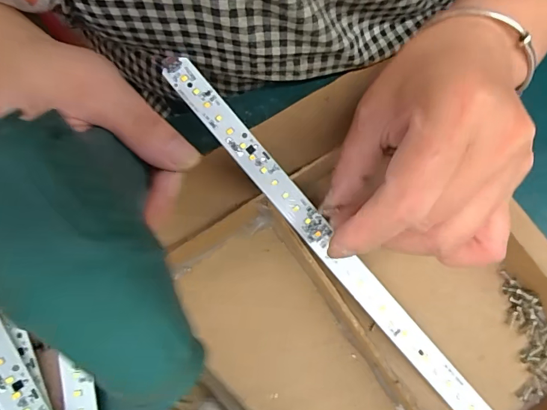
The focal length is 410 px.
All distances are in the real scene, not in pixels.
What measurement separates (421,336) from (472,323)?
4.0 cm

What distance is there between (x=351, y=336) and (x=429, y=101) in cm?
16.0

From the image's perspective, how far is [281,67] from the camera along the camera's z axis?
0.274 m

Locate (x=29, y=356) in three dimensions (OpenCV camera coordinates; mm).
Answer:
(-136, 85, 245)

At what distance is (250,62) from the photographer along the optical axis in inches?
10.47

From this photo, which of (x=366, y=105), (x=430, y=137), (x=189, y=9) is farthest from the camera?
(x=189, y=9)

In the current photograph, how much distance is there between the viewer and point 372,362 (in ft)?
0.823

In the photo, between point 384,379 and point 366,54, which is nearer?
point 384,379

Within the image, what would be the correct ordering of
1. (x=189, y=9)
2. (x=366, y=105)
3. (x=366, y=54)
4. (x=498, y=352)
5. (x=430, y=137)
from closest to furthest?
(x=430, y=137)
(x=366, y=105)
(x=189, y=9)
(x=498, y=352)
(x=366, y=54)

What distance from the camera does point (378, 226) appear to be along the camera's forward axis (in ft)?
0.502

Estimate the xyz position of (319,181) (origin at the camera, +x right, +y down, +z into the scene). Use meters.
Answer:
(0.032, -0.016, 0.280)

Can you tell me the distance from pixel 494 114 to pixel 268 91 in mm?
186

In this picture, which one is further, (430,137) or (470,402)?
(470,402)

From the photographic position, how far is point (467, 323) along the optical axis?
0.852 feet

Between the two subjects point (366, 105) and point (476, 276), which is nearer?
point (366, 105)

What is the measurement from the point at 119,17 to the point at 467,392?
0.296 m

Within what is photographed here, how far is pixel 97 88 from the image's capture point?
0.590 feet

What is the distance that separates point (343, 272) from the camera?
0.247 m

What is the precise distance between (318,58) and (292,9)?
53 mm

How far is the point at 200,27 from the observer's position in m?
0.239

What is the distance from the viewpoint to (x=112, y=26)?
240 millimetres

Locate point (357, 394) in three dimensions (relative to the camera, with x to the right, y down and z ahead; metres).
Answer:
(0.052, 0.115, 0.251)

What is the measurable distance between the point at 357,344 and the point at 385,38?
0.215 m
